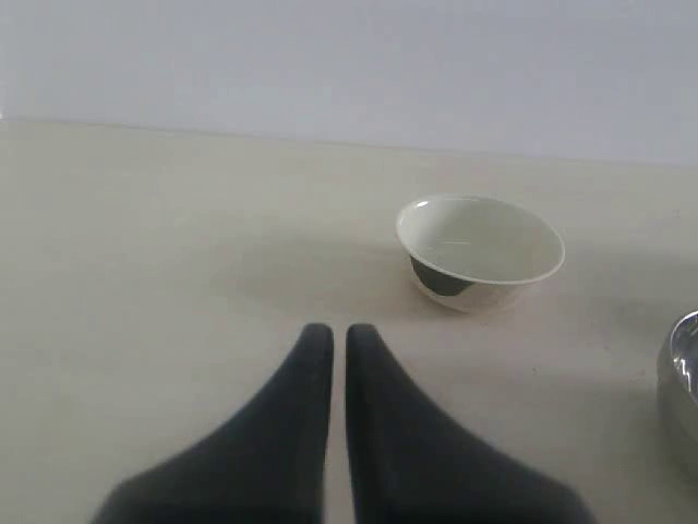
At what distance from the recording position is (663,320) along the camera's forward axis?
0.407 m

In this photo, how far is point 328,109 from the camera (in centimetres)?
66.1

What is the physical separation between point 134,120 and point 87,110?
0.198 feet

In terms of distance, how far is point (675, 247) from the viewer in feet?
1.626

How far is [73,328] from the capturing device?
0.385 meters

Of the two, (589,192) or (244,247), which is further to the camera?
(589,192)

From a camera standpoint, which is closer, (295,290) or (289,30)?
(295,290)

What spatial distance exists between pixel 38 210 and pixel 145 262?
0.150 m

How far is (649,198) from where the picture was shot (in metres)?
0.577

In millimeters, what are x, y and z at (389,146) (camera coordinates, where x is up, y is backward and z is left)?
(115, -679, -54)

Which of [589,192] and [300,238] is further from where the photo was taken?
[589,192]

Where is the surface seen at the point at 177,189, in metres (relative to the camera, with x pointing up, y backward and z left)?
(0.050, -0.561, 0.177)

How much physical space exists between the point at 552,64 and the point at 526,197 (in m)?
0.161

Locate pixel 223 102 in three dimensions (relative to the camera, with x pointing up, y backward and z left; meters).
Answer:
(0.168, -0.667, 0.154)

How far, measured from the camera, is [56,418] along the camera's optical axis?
321 millimetres

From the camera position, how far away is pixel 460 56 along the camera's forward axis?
0.612 meters

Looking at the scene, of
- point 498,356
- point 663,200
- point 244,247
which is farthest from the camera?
point 663,200

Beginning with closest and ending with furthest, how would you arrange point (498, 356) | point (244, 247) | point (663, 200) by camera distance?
1. point (498, 356)
2. point (244, 247)
3. point (663, 200)

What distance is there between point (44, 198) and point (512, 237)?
44.9 centimetres

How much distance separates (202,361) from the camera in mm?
361

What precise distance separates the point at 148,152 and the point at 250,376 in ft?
1.253

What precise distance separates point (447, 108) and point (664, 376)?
0.421 meters

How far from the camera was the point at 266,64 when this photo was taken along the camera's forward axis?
25.05 inches
